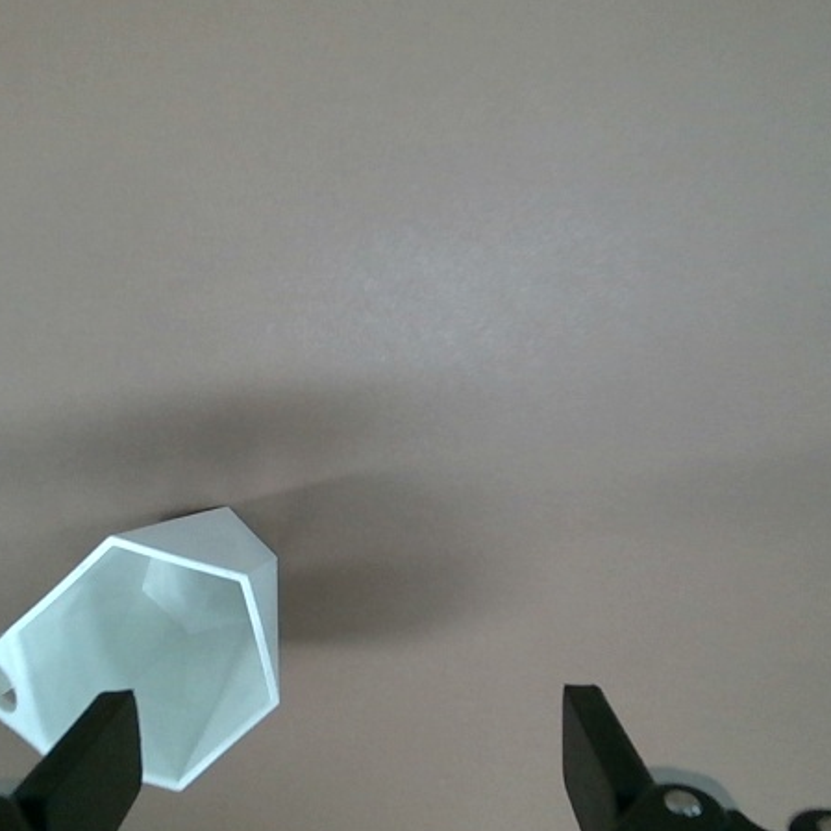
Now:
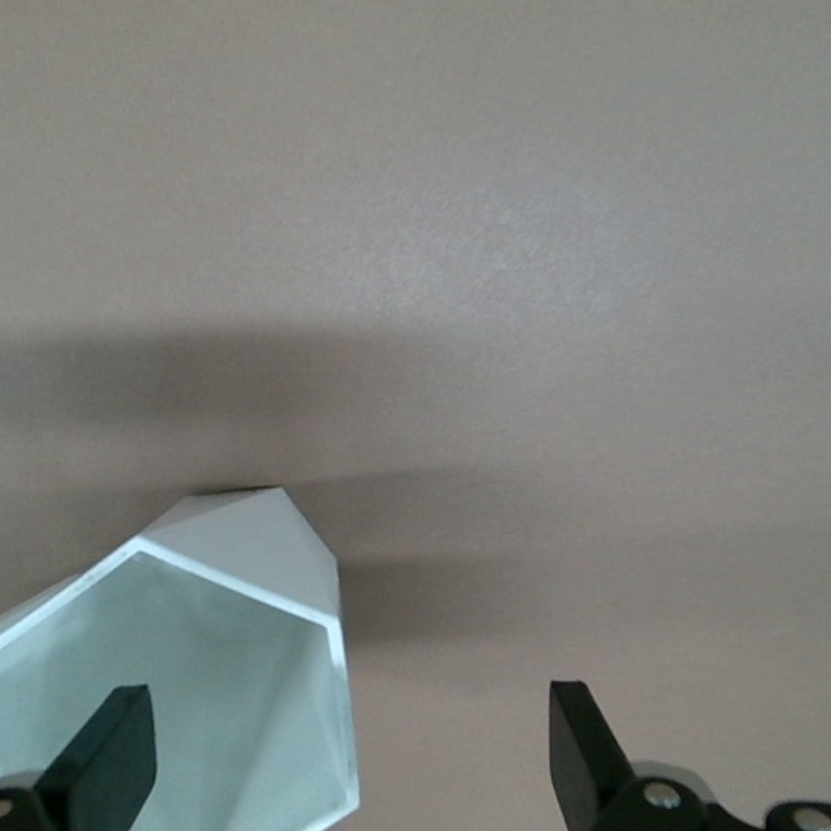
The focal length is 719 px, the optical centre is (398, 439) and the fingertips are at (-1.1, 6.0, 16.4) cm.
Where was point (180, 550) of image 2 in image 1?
[143, 543]
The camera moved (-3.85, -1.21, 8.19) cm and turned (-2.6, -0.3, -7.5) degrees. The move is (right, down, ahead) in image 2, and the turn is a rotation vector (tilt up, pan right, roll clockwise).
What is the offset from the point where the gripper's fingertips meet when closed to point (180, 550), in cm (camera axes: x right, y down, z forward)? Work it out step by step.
In image 1: (143, 543)
Lens distortion: small
With the camera's turn undone = (143, 543) rotated by (2.6, 0.3, 7.5) degrees = (139, 476)
Parallax in y = 476 - 550 = -74 px
Pixels from centre = 476 - 439 = 37 px
Depth = (focal length × move down - pixels from centre × move ahead) / parallax = (719 × (-1.21) - 37 × 8.19) / (-74) = (-869.99 - 303.03) / (-74) = -1173.02 / (-74) = 15.9 cm
Right of the camera = (x - centre x) × depth / focal length = (180 - 398) × 15.9 / 719 = -4.8 cm
Down from the camera = (y - centre y) × depth / focal length = (550 - 439) × 15.9 / 719 = 2.5 cm
Offset = (right, down, depth) - fingertips = (-4.8, 2.5, 15.9) - (-1.1, 6.0, 16.4) = (-3.7, -3.5, -0.5) cm
Would the fingertips close on that exact spot? no
